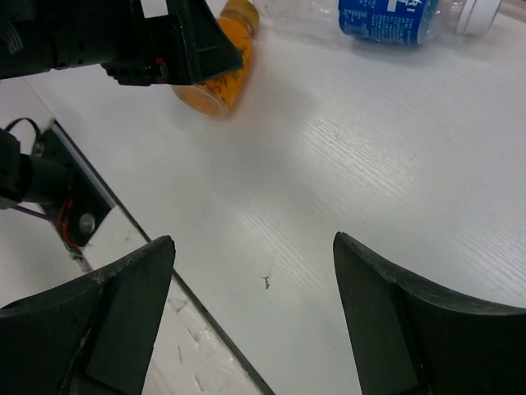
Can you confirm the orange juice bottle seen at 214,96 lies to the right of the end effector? no
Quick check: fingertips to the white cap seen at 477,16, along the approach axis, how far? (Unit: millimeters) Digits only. 171
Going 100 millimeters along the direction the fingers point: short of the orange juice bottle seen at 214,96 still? yes
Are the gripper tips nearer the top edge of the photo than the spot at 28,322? yes
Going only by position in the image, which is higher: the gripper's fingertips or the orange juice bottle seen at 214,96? the orange juice bottle seen at 214,96
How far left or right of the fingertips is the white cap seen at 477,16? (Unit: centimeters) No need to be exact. 16 to the right
